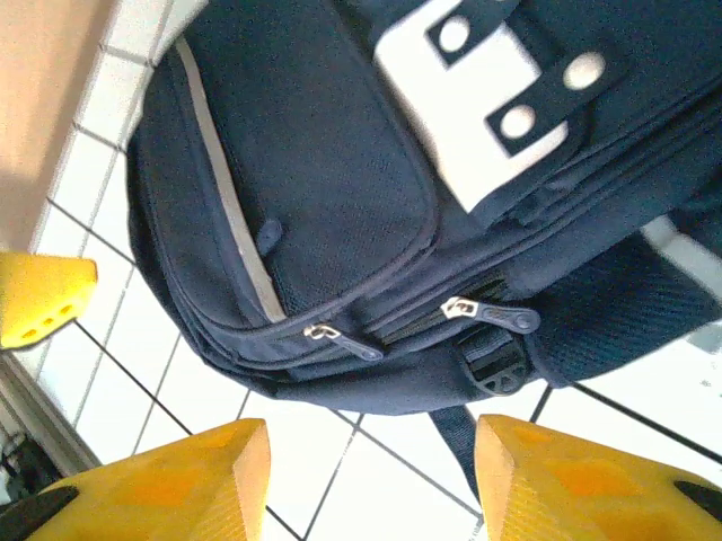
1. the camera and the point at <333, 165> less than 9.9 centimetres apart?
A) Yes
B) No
B
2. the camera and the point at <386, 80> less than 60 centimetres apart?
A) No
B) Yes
B
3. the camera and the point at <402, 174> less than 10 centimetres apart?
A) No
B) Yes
A
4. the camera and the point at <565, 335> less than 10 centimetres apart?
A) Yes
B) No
B
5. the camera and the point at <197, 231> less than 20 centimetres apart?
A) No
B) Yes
A
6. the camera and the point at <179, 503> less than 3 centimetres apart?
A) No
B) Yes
A
